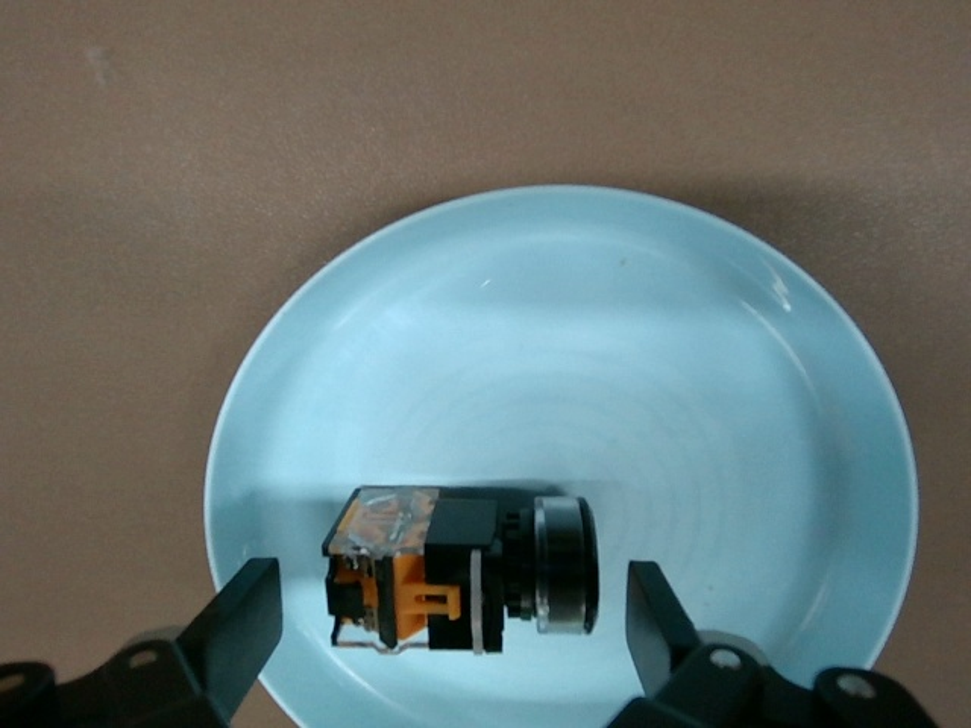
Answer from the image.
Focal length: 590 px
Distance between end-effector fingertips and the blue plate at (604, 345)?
~8.0 cm
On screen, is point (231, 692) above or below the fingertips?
below
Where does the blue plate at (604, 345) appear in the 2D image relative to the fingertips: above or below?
above
